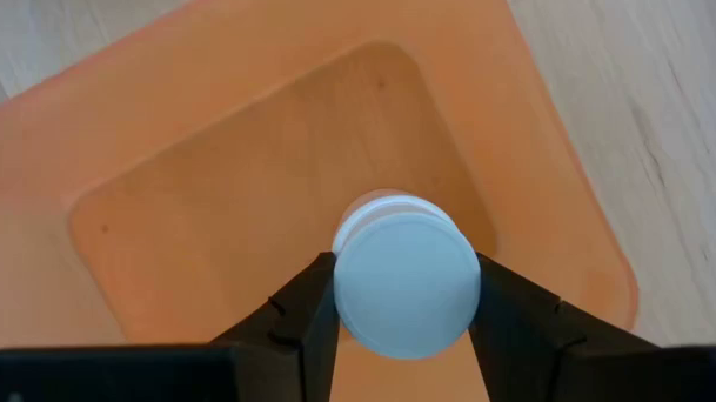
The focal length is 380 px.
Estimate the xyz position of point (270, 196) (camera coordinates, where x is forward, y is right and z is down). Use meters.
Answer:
(0.161, -0.037, -0.002)

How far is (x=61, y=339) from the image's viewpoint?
167mm

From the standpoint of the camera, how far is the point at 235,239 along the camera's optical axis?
0.163m

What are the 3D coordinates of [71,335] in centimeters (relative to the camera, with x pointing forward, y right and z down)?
(16.6, -12.6, 5.9)

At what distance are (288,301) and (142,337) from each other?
0.127 metres

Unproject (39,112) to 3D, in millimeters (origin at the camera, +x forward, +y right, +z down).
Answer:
(157, -133, -37)

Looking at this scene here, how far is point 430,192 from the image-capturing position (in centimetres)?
16.0

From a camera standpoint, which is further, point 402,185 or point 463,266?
point 402,185

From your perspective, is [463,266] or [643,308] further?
[643,308]

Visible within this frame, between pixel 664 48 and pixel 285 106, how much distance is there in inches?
6.26

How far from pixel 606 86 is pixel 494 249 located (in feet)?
0.270

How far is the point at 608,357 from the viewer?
48mm

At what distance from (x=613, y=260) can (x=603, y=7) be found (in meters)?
0.106

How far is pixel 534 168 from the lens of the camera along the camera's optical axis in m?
0.160

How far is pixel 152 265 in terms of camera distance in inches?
6.43

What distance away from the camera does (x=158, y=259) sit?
0.536 feet

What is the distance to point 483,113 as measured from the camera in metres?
0.158

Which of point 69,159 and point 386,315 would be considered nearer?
point 386,315

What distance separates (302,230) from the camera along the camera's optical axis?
163mm

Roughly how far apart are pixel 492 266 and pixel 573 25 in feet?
0.399

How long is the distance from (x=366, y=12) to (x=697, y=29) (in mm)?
136
